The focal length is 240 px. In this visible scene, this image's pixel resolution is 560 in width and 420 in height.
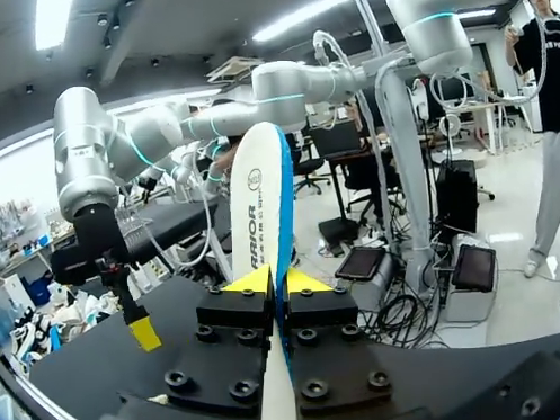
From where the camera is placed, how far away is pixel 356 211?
8.300 feet

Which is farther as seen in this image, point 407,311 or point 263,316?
point 407,311

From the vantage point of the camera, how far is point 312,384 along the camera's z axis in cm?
5.2

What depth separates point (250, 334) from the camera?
73mm

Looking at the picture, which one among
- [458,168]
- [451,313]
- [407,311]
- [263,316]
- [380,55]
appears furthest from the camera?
[458,168]

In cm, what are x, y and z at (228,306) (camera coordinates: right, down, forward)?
(-1.8, 3.5, 7.8)

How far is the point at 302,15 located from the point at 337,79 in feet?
9.707

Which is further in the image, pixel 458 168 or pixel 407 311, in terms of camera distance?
pixel 458 168

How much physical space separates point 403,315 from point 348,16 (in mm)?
4949

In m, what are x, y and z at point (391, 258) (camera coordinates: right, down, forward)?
(0.588, 0.271, 1.154)

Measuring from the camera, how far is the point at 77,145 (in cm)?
23.3

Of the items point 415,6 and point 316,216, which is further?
point 316,216

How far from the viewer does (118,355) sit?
37.6 cm

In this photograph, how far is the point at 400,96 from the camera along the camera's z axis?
2.367 feet

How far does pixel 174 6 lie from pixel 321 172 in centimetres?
383.2

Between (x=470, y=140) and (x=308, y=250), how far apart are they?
152.04 inches

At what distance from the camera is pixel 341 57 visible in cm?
82.6

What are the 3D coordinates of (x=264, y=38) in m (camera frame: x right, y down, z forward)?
(-0.261, -2.766, 3.138)

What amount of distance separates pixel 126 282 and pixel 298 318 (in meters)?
0.216

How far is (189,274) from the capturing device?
2.073 meters

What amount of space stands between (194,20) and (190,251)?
3587mm

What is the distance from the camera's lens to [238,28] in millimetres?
3526

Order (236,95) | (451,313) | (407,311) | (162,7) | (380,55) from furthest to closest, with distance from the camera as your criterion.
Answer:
(236,95) → (162,7) → (407,311) → (451,313) → (380,55)
